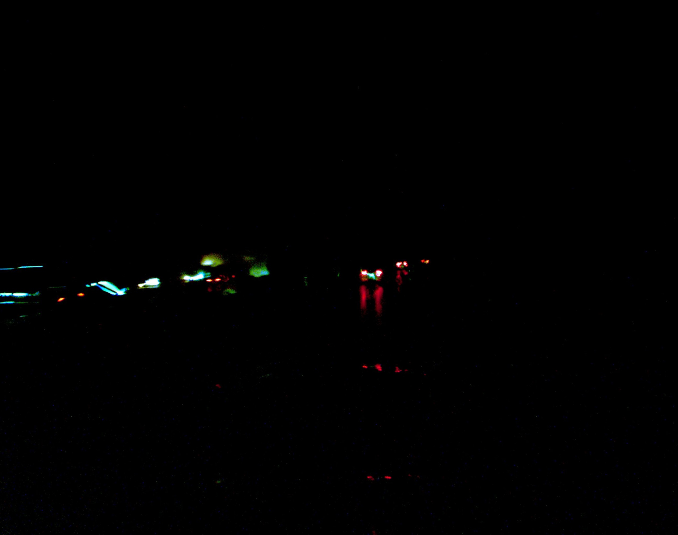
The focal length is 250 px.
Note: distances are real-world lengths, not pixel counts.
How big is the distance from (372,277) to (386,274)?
1068mm

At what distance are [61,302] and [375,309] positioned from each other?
693 inches

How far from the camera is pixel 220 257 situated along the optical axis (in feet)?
33.5

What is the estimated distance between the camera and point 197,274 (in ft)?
32.6

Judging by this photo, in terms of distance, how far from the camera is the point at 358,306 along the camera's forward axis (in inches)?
382

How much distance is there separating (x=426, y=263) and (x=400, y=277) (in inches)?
738

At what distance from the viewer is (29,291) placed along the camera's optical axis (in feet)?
83.7

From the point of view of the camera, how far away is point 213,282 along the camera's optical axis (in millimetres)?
37842

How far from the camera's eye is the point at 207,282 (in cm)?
3763

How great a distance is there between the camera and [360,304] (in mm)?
9727

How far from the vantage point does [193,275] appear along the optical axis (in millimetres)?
9947

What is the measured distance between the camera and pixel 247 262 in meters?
10.5

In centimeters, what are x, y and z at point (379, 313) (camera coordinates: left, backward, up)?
(-114, -820, -153)

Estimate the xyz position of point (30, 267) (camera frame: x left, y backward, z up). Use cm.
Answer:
(3211, -2602, -14)

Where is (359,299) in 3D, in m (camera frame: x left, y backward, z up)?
(-0.73, -11.43, -1.50)
